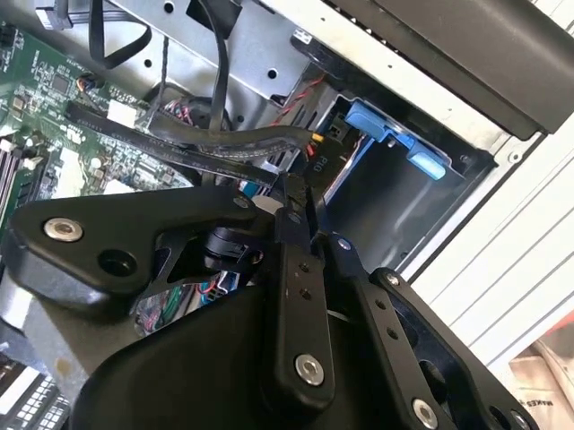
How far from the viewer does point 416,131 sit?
0.145m

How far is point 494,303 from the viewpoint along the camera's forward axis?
0.373m

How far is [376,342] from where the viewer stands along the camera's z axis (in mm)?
78

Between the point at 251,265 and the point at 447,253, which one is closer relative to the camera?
the point at 251,265

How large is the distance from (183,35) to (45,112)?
168 millimetres

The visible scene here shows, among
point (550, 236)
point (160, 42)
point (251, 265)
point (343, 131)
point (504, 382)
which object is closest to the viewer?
point (251, 265)

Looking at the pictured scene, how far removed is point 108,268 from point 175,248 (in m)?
0.022

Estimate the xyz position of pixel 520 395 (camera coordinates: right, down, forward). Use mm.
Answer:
(346, 268, 519)

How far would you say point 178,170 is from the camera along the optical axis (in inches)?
11.64

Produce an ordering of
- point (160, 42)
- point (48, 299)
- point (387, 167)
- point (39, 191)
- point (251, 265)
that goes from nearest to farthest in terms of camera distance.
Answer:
point (48, 299), point (251, 265), point (387, 167), point (160, 42), point (39, 191)

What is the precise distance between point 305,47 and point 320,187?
6.0 cm

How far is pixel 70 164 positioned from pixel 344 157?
0.823 feet

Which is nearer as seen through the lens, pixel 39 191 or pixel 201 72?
pixel 201 72

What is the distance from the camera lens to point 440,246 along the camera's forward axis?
157mm

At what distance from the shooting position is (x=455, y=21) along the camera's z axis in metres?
0.117

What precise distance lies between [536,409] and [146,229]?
0.630m

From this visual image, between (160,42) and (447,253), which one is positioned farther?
(447,253)

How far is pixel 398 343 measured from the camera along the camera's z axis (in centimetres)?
8.0

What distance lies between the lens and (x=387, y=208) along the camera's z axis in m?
0.214

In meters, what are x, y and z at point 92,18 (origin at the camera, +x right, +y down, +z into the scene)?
(-0.101, -0.103, 0.184)

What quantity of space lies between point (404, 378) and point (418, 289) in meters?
0.324

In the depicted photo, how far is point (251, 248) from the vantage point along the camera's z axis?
0.353ft

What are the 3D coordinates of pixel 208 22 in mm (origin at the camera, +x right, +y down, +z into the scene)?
(-40, -98, 180)
